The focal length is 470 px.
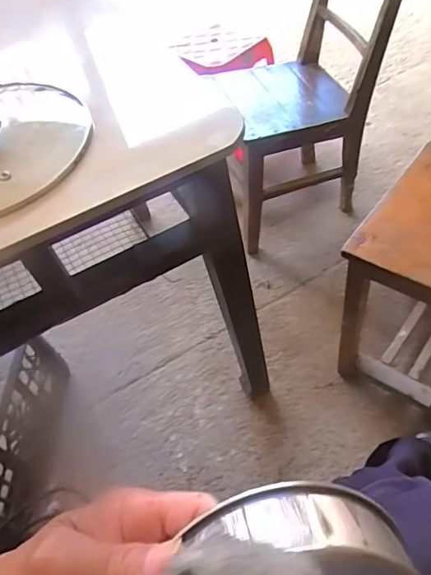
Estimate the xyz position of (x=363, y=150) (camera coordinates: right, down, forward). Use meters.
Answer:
(0.462, -0.428, 1.420)

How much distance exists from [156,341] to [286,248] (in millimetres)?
425

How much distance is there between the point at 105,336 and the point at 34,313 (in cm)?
60.1

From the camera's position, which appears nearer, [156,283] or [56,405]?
[56,405]

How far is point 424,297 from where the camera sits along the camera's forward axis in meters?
0.686

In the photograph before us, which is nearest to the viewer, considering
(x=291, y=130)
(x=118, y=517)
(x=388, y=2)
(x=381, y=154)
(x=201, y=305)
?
(x=118, y=517)

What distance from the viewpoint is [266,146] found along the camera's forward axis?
1.033 meters

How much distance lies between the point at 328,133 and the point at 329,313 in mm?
421

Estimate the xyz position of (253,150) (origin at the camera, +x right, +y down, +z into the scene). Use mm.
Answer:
(87, -306, 1046)

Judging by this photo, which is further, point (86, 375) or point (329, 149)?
point (329, 149)

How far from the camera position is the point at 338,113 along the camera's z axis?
1.042 meters

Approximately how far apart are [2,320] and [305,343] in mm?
678

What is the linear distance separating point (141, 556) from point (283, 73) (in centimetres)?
117.1

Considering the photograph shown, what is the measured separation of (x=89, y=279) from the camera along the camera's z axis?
23.24 inches

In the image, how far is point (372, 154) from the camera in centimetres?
141.7

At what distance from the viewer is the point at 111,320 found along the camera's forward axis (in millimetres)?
1198

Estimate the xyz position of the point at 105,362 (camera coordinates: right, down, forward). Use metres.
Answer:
(-0.256, 0.176, 1.136)

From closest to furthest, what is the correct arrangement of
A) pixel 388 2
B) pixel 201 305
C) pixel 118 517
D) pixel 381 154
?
1. pixel 118 517
2. pixel 388 2
3. pixel 201 305
4. pixel 381 154

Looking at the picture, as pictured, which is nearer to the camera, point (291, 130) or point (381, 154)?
point (291, 130)

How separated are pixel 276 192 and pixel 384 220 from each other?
407 mm

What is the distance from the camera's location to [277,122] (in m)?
1.036

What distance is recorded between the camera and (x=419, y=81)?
1.598 m

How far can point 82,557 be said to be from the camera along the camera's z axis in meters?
0.214
